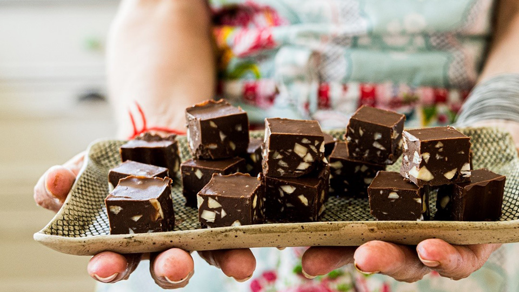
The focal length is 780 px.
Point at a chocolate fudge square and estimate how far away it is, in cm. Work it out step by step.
Pixel: (436, 156)
Endpoints: (403, 155), (470, 158)
Size in the image = √((470 − 403)² + (158 − 155)²) = 67 px
True size ≈ 3.2 cm
Distance = focal length × true size / size in the image = 780 × 3.2 / 67 = 37.3 cm
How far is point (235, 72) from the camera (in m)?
0.520
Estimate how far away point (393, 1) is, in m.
0.485
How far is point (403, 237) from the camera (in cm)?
35.8
